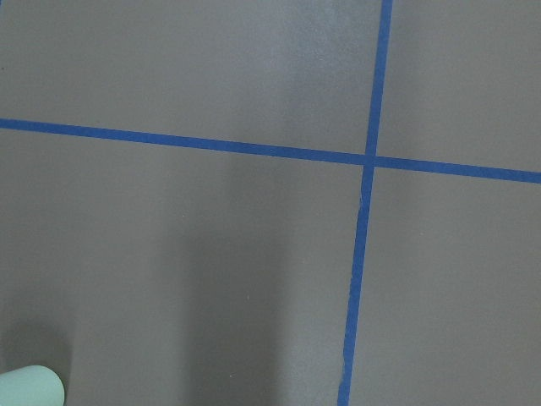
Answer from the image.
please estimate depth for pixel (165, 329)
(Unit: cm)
approx. 37.0 cm
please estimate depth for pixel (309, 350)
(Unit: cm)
approx. 36.1 cm
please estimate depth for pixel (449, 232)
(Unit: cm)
approx. 36.0 cm
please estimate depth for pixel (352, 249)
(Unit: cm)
approx. 36.4 cm
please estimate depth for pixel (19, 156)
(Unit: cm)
approx. 38.8 cm
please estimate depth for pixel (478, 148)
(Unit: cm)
approx. 36.2 cm
